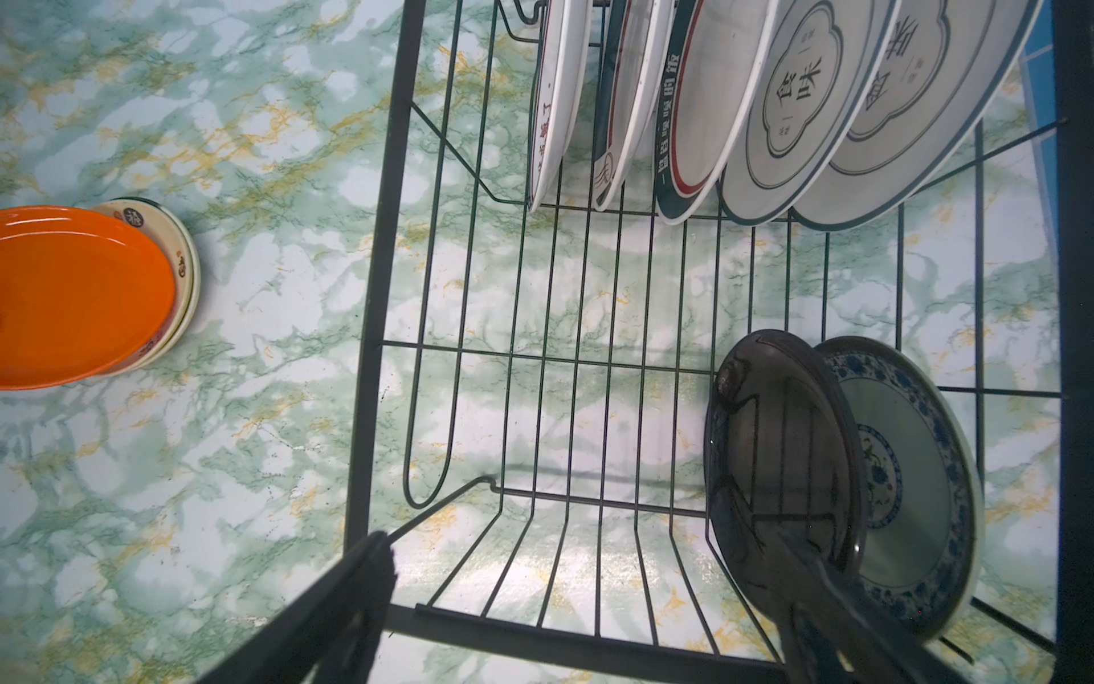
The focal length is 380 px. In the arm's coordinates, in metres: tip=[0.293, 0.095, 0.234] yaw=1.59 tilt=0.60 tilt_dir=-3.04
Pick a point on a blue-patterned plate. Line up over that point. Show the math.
Blue-patterned plate: pixel (910, 473)
Going straight down, the gripper lands at: (586, 441)
Gap right in the picture ≈ 0.164 m
Gap up in the picture ≈ -0.001 m
Picture right, in the arm's axes = (cos(yaw), sin(yaw)) = (cos(1.59), sin(1.59)) = (-0.019, 1.000)
Picture up, in the arm's axes = (-sin(yaw), cos(yaw)) = (-1.000, -0.019)
Move = gap right × picture right + gap up × picture up = 0.164 × (-0.019, 1.000) + (-0.001) × (-1.000, -0.019) = (-0.002, 0.164) m
New position = tip + move = (0.293, 0.095) + (-0.002, 0.164) = (0.291, 0.259) m
Distance to move = √((-0.002)² + 0.164²) = 0.164 m
Lined up before the move (within 0.02 m)? 0.164 ≥ 0.02, so no
